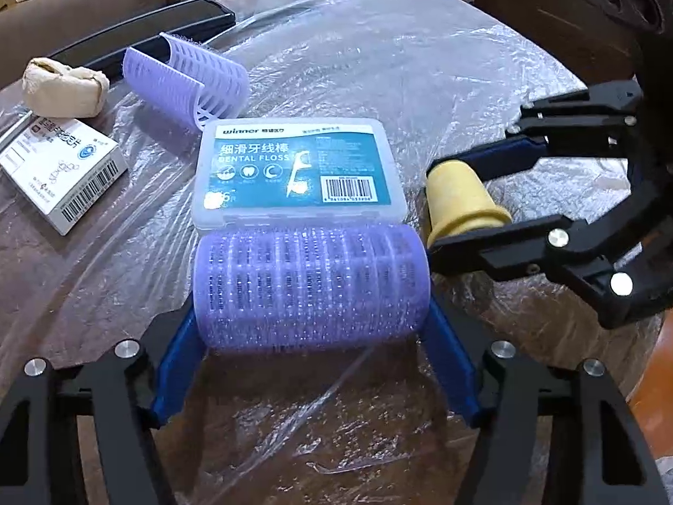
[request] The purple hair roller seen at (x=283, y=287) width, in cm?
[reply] 4.0
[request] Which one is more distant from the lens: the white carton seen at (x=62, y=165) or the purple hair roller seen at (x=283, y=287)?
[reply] white carton
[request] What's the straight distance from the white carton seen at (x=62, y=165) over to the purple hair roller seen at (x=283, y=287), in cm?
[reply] 12.3
